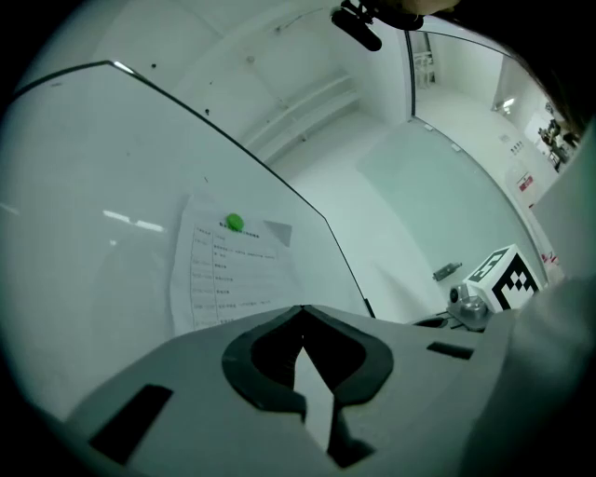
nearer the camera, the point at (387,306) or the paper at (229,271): The paper at (229,271).
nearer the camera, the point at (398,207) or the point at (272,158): The point at (398,207).
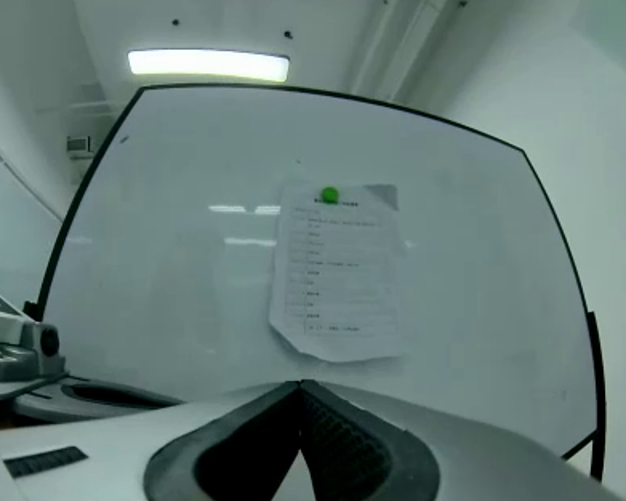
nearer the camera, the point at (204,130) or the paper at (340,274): The paper at (340,274).
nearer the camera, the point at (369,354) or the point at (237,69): The point at (369,354).
